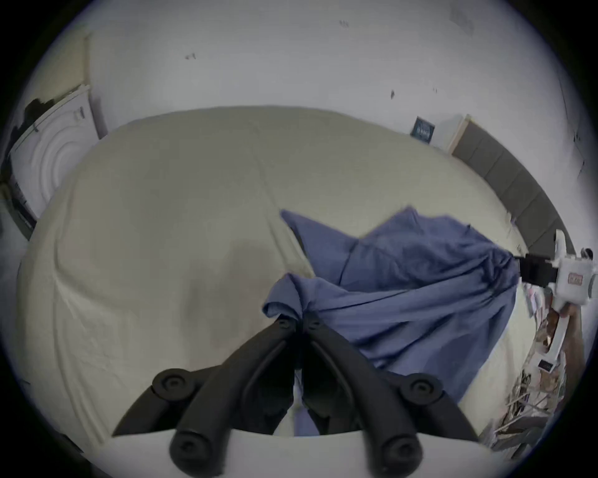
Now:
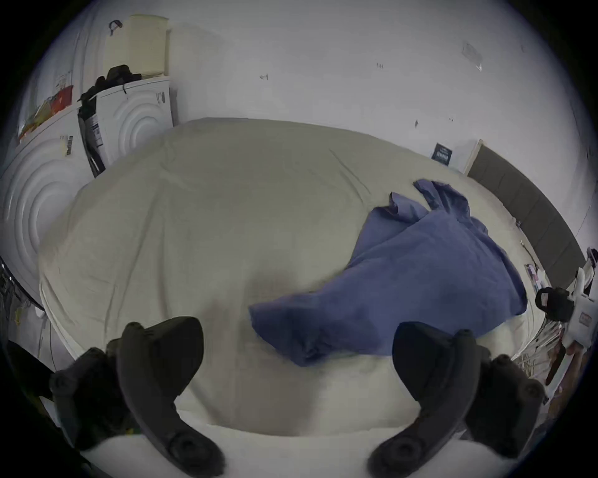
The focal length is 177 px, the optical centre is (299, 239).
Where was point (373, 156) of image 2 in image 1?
[335, 151]
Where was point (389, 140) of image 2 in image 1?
[358, 116]
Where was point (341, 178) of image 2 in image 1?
[259, 248]
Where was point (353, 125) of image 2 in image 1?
[309, 101]
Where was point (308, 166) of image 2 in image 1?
[197, 222]
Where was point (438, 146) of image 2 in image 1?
[419, 120]
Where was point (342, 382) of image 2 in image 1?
out of view
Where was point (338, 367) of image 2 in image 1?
out of view
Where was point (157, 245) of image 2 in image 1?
out of view
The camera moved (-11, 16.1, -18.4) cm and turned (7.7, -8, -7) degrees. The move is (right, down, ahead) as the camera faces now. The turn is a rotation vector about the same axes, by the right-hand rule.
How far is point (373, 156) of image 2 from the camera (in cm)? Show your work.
Same point in image 1: (335, 151)
Lens distortion: too large to triangulate
Depth ≈ 53.6 cm
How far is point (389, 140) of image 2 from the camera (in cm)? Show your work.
Same point in image 1: (358, 116)
Lens distortion: too large to triangulate
Depth ≈ 93.6 cm
